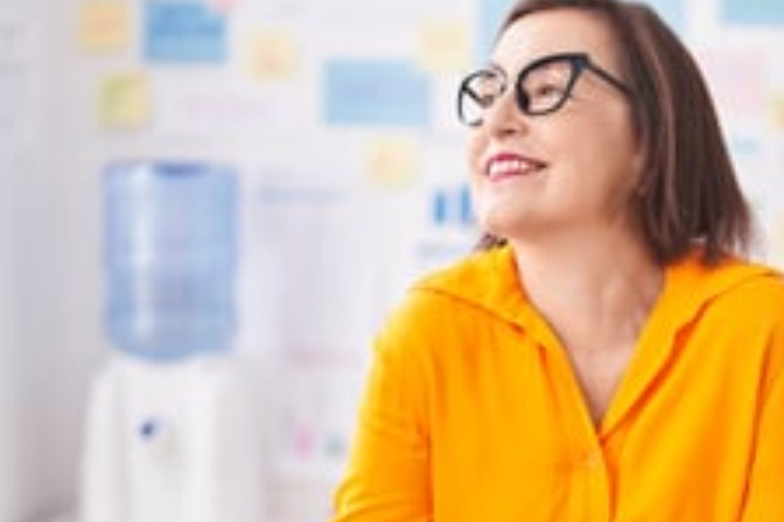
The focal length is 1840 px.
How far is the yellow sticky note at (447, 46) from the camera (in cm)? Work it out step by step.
Edge pixels: (444, 19), (444, 71)
True size ≈ 8.1 cm
Size in pixels = 71 - 19 = 52 px
Depth = focal length · true size / size in pixels = 1840 · 8.1 / 52 = 286.6 cm
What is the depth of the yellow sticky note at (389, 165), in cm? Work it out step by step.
Edge pixels: (365, 162), (420, 162)
True size ≈ 8.7 cm
Size in pixels = 420 - 365 = 55 px
Depth = focal length · true size / size in pixels = 1840 · 8.7 / 55 = 291.1 cm
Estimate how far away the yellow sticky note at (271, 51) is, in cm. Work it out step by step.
Edge pixels: (246, 55), (297, 55)
True size ≈ 8.1 cm
Size in pixels = 297 - 246 = 51 px
Depth = focal length · true size / size in pixels = 1840 · 8.1 / 51 = 292.2 cm
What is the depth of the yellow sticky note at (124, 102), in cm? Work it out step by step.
Edge pixels: (129, 70), (129, 128)
True size ≈ 9.4 cm
Size in pixels = 128 - 70 = 58 px
Depth = focal length · true size / size in pixels = 1840 · 9.4 / 58 = 298.2 cm
